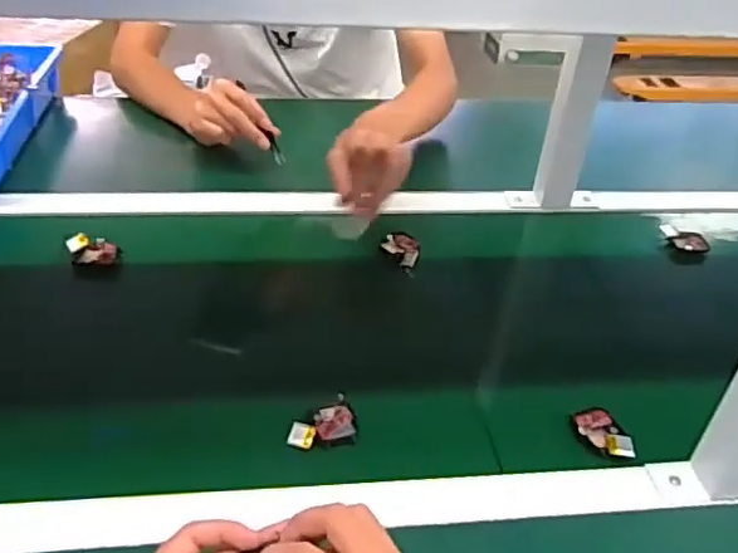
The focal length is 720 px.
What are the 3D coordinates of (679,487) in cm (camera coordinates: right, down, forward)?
(25.1, 17.0, 58.3)

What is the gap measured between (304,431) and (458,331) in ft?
2.493

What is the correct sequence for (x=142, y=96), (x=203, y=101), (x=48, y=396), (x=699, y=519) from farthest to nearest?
(x=142, y=96), (x=203, y=101), (x=48, y=396), (x=699, y=519)

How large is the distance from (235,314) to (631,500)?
2.952ft

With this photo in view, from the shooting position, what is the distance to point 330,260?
1.348m

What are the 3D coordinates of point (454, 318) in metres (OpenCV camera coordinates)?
(0.157, 0.078, 1.331)

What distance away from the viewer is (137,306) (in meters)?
0.820

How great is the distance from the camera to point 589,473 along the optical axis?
0.600 metres

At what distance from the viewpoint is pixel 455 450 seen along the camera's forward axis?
0.628m

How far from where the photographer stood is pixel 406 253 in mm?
799

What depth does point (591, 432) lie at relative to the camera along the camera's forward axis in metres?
0.616

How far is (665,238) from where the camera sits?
861 mm

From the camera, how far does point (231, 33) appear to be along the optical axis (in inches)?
43.85

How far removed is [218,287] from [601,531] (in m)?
0.893

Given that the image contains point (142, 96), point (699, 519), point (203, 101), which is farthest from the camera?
point (142, 96)

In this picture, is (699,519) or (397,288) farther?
(397,288)

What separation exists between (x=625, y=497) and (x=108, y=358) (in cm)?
55.0

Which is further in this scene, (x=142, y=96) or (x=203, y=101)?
(x=142, y=96)

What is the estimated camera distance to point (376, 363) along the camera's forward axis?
54.70 inches

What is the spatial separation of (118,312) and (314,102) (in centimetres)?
57.5

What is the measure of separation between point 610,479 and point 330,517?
279mm

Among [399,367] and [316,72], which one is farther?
[399,367]

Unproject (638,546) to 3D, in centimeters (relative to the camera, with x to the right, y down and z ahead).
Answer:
(20.3, 20.3, 54.4)
